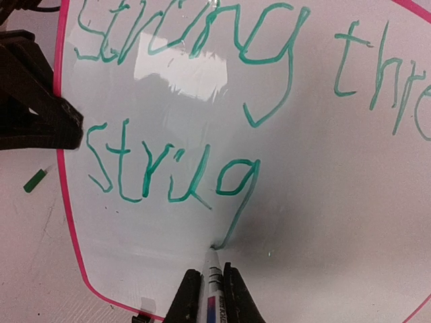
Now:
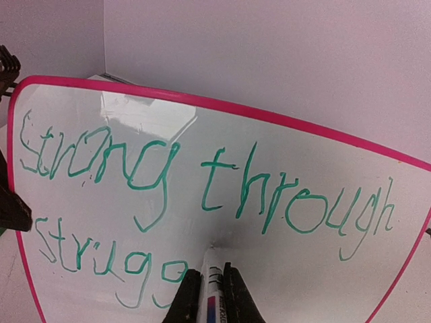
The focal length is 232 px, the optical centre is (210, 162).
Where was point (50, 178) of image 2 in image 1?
[119, 63]
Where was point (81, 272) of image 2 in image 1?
[147, 200]
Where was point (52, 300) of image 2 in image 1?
[99, 248]
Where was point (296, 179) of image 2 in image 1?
[424, 71]
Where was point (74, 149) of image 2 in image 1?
[161, 16]
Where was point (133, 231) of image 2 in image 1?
[239, 127]
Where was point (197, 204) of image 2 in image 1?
[329, 87]
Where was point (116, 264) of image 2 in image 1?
[204, 181]
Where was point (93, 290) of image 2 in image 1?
[161, 227]
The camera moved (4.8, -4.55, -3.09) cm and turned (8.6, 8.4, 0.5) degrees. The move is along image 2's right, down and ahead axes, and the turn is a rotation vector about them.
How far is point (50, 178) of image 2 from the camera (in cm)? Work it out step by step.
Same point in image 1: (119, 63)
Lens distortion: too large to triangulate
Estimated depth ≈ 13.4 cm
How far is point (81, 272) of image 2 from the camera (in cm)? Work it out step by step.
Same point in image 1: (147, 200)
Lens distortion: too large to triangulate
Estimated depth ≈ 15.1 cm
